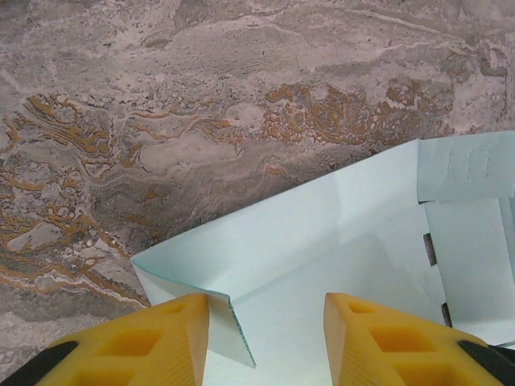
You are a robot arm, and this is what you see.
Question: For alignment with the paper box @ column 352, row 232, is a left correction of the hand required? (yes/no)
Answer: No.

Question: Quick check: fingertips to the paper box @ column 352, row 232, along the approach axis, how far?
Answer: Counting only the direction the gripper points, the paper box @ column 352, row 232 is ahead of the jaw tips by 6.6 centimeters.

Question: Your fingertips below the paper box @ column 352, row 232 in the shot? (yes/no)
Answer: Yes.

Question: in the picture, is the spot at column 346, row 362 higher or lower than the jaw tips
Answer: The spot at column 346, row 362 is lower in the picture.

